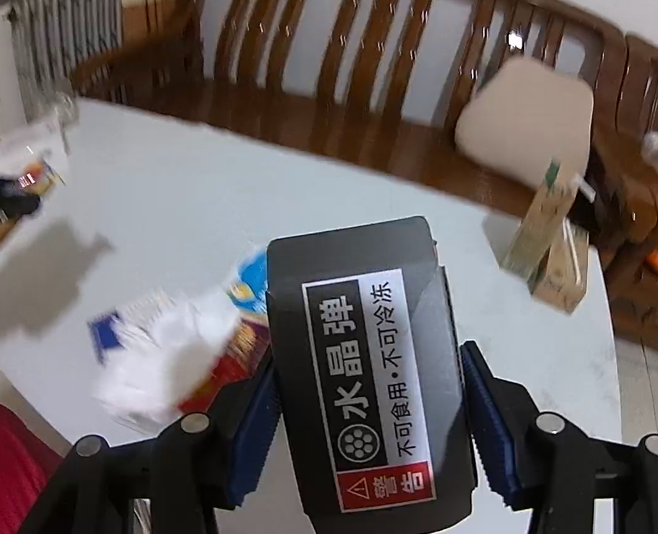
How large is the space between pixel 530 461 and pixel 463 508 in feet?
0.11

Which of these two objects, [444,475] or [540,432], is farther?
[444,475]

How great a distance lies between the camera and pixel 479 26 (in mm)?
990

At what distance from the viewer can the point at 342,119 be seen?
1173mm

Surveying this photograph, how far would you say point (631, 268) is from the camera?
2.268 feet

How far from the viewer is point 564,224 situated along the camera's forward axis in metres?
0.41

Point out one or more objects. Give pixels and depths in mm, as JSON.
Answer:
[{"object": "black labelled box", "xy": [368, 373], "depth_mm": 93}]

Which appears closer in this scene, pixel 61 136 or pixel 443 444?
pixel 443 444

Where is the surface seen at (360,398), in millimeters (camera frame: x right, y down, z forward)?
(7, 33, 92)

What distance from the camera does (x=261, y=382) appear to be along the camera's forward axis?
0.304 ft

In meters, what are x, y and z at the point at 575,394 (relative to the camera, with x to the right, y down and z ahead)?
(0.229, 0.124, 0.294)

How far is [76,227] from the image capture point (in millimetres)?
398

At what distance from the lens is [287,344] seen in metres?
0.10

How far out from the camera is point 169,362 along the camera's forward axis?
0.23 m

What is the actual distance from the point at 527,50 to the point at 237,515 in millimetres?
1354

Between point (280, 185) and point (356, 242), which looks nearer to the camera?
point (356, 242)

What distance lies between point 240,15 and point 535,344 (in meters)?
1.48

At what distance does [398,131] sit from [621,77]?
0.76 m
